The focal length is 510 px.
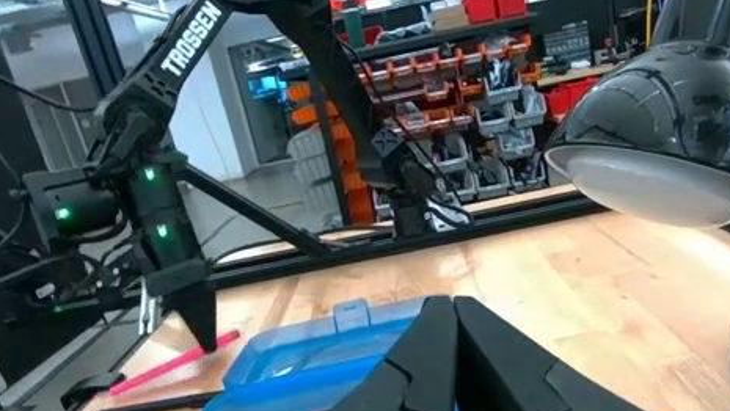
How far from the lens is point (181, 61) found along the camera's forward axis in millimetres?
557

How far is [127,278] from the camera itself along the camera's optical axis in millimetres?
529

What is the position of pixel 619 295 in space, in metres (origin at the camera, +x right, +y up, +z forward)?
(0.254, -0.090, 0.488)

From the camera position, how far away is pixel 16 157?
9.124 feet

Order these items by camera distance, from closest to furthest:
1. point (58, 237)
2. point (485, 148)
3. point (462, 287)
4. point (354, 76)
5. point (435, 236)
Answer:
point (58, 237), point (462, 287), point (354, 76), point (435, 236), point (485, 148)

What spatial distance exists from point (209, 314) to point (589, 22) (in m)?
3.870

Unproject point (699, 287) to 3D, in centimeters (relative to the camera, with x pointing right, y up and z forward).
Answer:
(32.1, -7.9, 46.3)

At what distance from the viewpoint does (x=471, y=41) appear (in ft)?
7.309

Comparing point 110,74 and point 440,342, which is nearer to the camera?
point 440,342

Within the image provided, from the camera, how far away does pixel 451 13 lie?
7.249 feet

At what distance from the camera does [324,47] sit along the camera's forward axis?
2.125 feet

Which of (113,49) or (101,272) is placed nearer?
(101,272)

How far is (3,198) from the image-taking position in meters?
2.645

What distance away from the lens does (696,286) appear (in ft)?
1.535

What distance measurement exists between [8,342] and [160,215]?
8.673 ft

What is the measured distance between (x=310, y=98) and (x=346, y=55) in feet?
6.993

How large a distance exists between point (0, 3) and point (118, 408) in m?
4.877

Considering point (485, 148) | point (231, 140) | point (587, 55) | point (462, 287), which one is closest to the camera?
point (462, 287)

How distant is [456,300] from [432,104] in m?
2.277

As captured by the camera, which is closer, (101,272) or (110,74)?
(101,272)

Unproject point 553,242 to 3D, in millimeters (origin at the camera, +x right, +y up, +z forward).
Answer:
(249, -49, 657)

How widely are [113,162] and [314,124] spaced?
229.1cm

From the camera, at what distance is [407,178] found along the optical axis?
72.8 cm
